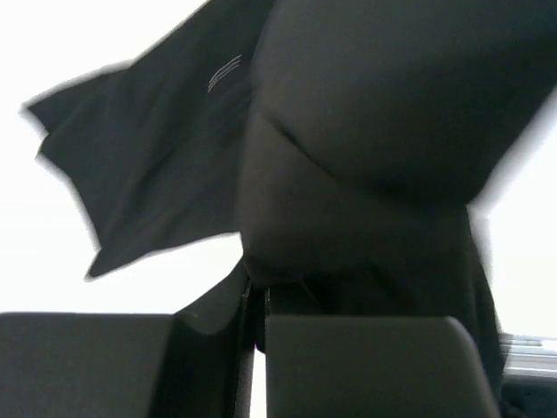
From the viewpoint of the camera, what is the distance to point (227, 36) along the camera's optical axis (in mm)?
278

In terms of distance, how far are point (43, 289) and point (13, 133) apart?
0.833 feet

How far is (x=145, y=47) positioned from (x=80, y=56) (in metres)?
0.08

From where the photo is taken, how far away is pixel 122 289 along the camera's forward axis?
0.48 meters

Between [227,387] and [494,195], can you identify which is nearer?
[227,387]

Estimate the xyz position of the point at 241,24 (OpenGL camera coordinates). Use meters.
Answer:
(-0.029, 0.146, -0.276)

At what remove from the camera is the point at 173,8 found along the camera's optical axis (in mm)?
308

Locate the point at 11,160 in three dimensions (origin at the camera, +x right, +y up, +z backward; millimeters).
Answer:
(-348, 64, -448)

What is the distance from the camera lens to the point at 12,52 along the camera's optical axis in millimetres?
379

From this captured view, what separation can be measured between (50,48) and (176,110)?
189 mm

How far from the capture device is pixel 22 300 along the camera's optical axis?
1.883 ft

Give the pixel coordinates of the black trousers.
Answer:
[349,128]

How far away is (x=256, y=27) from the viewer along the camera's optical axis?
27.4 centimetres

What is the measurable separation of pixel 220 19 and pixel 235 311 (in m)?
0.27

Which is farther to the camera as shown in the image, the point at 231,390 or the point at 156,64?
the point at 156,64

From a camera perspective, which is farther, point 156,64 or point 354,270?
point 156,64

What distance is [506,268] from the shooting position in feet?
1.04

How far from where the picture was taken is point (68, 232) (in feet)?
1.55
